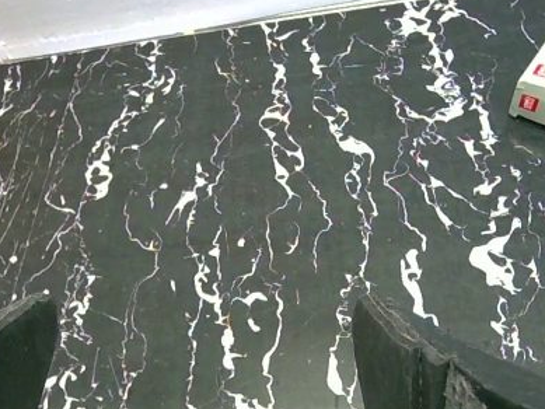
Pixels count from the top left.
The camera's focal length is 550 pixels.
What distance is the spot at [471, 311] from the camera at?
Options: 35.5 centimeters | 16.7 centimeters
35.5 centimeters

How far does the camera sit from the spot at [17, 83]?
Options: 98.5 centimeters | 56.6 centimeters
56.6 centimeters

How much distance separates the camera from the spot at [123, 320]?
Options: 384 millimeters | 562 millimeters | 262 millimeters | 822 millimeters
384 millimeters

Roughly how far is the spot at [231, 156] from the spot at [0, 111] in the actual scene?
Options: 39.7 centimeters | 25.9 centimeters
25.9 centimeters

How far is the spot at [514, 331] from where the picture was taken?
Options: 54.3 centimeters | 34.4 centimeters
34.4 centimeters

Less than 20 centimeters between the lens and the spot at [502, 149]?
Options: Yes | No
No

